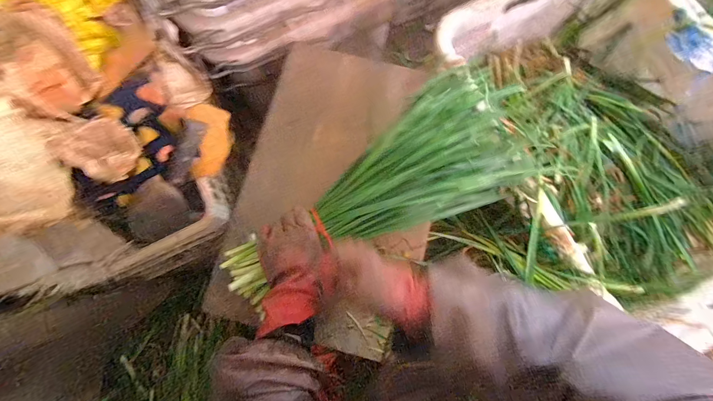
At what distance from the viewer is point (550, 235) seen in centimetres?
50.2

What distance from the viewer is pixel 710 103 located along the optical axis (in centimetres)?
60.6

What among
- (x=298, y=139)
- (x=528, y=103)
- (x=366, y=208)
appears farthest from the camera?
(x=528, y=103)

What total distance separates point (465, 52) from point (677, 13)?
1.229 feet

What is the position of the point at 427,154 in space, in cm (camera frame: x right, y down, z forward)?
(9.8, -6.3, 43.9)

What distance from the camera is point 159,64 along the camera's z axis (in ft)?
1.495

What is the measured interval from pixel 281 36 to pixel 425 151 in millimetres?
374

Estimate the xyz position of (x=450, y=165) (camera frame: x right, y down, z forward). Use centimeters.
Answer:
(13.0, -4.8, 43.9)

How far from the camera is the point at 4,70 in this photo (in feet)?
1.092

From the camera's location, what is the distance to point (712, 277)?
0.587 metres

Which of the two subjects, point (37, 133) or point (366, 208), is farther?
point (366, 208)

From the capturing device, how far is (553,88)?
2.239 feet

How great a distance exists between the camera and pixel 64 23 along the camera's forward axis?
0.362m

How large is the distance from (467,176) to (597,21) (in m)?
0.602

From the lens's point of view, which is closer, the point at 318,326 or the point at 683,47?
the point at 318,326

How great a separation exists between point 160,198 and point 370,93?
1.227ft

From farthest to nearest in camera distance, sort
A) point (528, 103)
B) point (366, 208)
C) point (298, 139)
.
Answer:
point (528, 103) → point (298, 139) → point (366, 208)

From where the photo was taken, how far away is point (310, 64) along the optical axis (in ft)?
1.849

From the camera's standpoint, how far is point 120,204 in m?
0.423

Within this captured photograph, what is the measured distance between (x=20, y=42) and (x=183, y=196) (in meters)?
0.235

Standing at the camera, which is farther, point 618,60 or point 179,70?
point 618,60

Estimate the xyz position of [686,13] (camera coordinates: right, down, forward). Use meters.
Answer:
(0.609, -0.346, 0.587)

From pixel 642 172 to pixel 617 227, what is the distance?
120 mm
